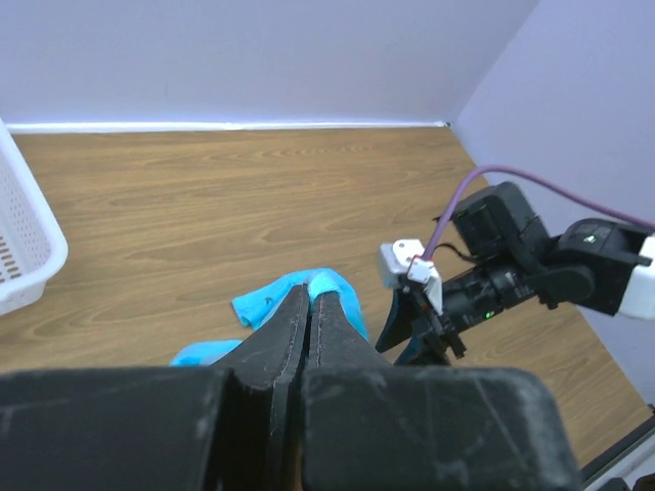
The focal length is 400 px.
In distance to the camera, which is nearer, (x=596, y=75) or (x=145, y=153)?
(x=145, y=153)

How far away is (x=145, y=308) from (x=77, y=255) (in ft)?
0.37

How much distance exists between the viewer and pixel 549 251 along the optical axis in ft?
1.24

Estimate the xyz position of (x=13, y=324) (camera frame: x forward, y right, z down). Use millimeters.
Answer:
(433, -346, 80)

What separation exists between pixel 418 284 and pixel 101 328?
36.3 cm

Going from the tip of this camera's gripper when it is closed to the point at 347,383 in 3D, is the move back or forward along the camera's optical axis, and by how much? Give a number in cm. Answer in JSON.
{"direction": "back", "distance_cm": 11.6}

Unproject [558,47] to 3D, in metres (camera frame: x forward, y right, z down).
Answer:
(0.752, 0.433, -0.387)

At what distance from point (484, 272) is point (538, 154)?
0.54 metres

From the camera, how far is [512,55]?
830mm

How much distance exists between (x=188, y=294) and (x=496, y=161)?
2.402ft

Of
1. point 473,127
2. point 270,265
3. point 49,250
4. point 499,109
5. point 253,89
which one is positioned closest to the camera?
point 49,250

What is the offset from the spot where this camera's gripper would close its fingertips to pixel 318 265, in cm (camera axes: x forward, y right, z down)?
(46.3, -1.2, 0.5)

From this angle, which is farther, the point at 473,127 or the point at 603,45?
the point at 473,127

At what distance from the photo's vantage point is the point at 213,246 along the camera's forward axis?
56.9 cm

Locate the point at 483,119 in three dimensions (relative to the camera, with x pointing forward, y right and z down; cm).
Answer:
(91.7, 35.3, -30.4)

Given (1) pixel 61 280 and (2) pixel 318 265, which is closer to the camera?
(1) pixel 61 280

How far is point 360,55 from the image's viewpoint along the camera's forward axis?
2.328ft

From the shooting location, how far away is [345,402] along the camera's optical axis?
32 mm

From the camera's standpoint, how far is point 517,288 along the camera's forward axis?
0.39 meters

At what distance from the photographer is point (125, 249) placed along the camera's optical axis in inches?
20.56

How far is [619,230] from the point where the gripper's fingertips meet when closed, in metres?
0.33

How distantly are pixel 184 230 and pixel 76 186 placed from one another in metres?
0.16

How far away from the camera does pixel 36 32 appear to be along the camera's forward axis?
19.23 inches

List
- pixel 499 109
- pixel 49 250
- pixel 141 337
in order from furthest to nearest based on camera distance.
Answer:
1. pixel 499 109
2. pixel 141 337
3. pixel 49 250

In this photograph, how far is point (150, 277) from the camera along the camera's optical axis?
0.51 m

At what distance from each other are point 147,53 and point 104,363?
0.42 meters

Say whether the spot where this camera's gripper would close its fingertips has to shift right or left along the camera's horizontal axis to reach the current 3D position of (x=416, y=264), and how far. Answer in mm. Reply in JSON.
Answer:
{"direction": "right", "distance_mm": 83}
